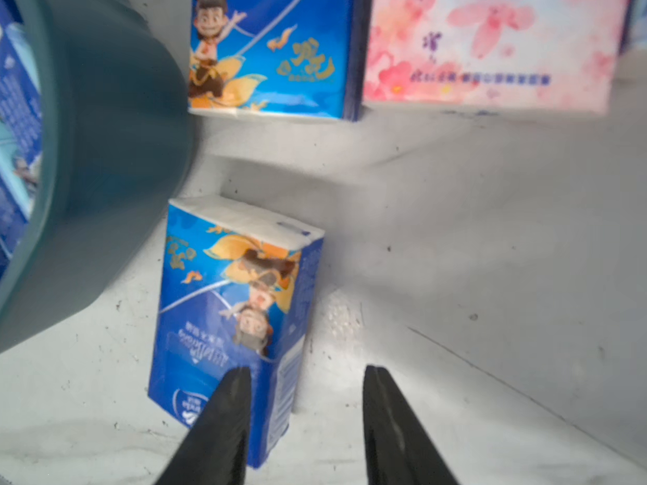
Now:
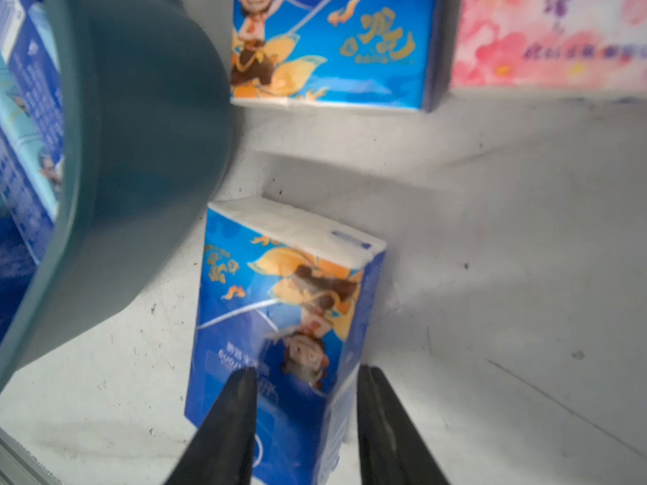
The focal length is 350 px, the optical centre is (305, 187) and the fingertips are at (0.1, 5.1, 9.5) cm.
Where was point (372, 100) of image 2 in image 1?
[303, 111]
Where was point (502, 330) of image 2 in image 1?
[418, 301]
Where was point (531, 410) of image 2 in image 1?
[442, 366]
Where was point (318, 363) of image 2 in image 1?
[263, 332]
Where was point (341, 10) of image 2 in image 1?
[278, 38]
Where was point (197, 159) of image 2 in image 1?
[159, 160]
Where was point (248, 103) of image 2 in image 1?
[203, 112]
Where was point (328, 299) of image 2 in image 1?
[271, 276]
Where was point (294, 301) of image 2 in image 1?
[243, 280]
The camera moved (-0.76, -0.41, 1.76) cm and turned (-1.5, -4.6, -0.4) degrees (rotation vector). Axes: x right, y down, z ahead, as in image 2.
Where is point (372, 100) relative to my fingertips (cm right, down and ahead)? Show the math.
Match in image 1: (303, 111)
Lens distortion: small
Corrected for the turn = (303, 111) rotated by (1.5, 4.6, 0.4) degrees = (332, 101)
Disparity in x = 332 - 372 = -40 px
Pixels from centre = 332 - 305 = 27 px
Depth = (focal length × move right - pixels from centre × move ahead) / disparity = (350 × (-0.76) - 27 × 1.76) / (-40) = (-266 - 47.52) / (-40) = -313.52 / (-40) = 7.8 cm
Right of the camera ≈ 1.5 cm
Down from the camera ≈ -1.8 cm
From the fingertips = (right, down, depth) - fingertips = (1.5, -1.8, 7.8) - (0.1, 5.1, 9.5) = (1.4, -6.9, -1.7) cm
Between the fingers? no
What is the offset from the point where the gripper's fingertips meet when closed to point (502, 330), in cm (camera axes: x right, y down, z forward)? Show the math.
Match in image 1: (418, 301)
Lens distortion: small
Corrected for the turn = (418, 301) rotated by (1.5, 4.6, 0.4) degrees = (448, 295)
Disparity in x = 448 - 502 = -54 px
Pixels from centre = 448 - 305 = 143 px
Depth = (focal length × move right - pixels from centre × move ahead) / disparity = (350 × (-0.76) - 143 × 1.76) / (-54) = (-266 - 251.68) / (-54) = -517.68 / (-54) = 9.6 cm
Right of the camera ≈ 5.4 cm
Down from the camera ≈ 3.7 cm
From the fingertips = (right, down, depth) - fingertips = (5.4, 3.7, 9.6) - (0.1, 5.1, 9.5) = (5.3, -1.4, 0.1) cm
Between the fingers? no
